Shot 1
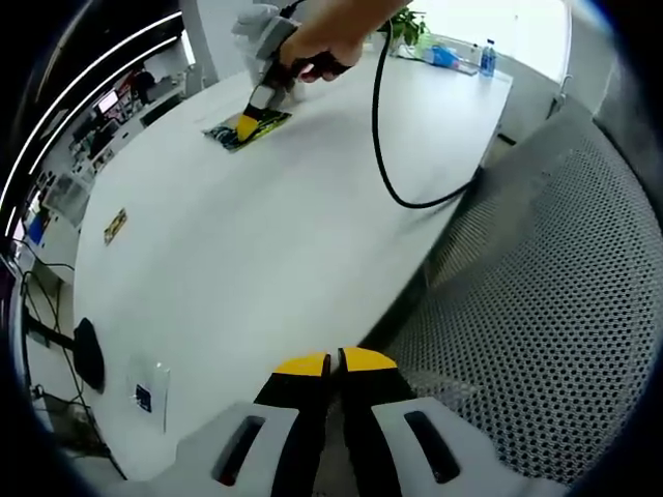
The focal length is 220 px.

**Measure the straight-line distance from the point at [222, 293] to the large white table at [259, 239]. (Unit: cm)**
Best guess: 5.5cm.

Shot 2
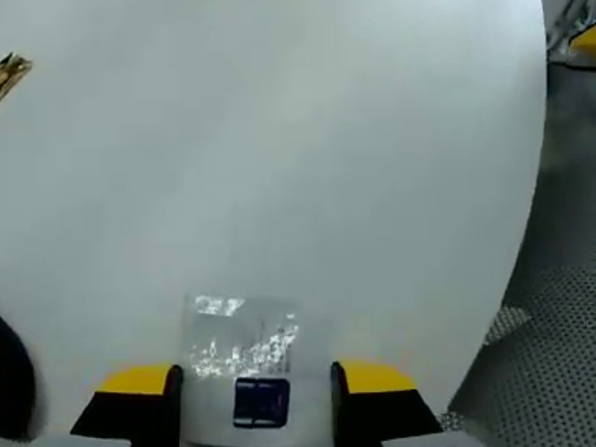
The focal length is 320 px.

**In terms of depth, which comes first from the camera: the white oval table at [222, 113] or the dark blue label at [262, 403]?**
It looks like the dark blue label is nearer.

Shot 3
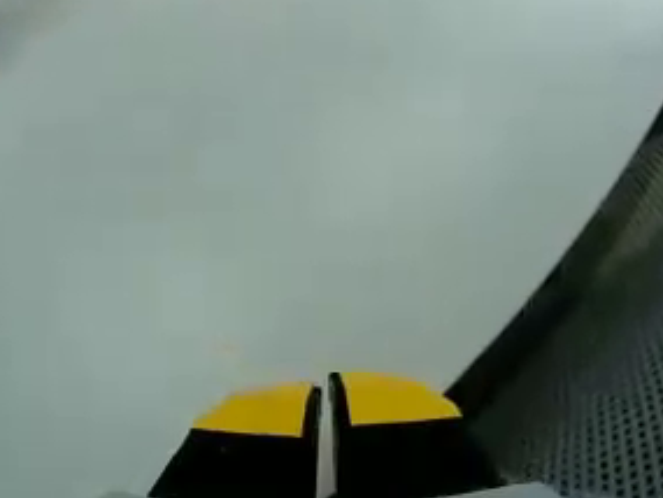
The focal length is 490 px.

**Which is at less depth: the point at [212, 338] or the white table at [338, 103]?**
The point at [212, 338], I think.

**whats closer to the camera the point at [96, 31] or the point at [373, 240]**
The point at [373, 240], it seems.

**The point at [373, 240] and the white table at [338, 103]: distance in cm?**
Somewhere around 6.2cm.

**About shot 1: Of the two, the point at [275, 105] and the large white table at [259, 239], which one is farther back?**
The point at [275, 105] is deeper.

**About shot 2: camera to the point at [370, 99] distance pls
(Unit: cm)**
Depth: 18.0cm.

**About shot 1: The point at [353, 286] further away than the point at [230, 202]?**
no

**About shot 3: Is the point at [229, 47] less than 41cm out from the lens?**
yes

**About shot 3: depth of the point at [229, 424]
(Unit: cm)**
Somewhere near 9.0cm.

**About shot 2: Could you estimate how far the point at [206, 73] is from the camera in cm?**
The camera is 17.5cm from the point at [206, 73].

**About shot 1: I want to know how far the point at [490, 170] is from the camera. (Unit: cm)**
About 20.2cm.

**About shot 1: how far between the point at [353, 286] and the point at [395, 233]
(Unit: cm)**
About 5.4cm.

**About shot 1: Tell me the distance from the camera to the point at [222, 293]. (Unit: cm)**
Estimated at 15.3cm.

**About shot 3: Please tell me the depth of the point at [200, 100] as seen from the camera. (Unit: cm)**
I'd estimate 19.8cm.

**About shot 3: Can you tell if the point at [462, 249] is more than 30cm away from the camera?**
no

